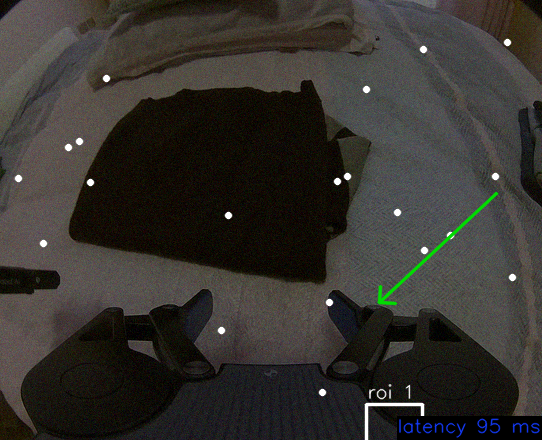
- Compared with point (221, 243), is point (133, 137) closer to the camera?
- No.
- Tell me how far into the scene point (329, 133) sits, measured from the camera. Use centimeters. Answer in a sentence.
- Its depth is about 29.4 cm.
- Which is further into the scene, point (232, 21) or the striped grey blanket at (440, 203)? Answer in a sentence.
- Point (232, 21) is the farther one.
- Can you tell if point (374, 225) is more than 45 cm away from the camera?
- No.
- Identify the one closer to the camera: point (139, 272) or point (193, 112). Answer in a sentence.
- Point (139, 272) is in front.
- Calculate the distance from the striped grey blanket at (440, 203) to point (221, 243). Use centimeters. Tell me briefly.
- Just about 25.6 cm.
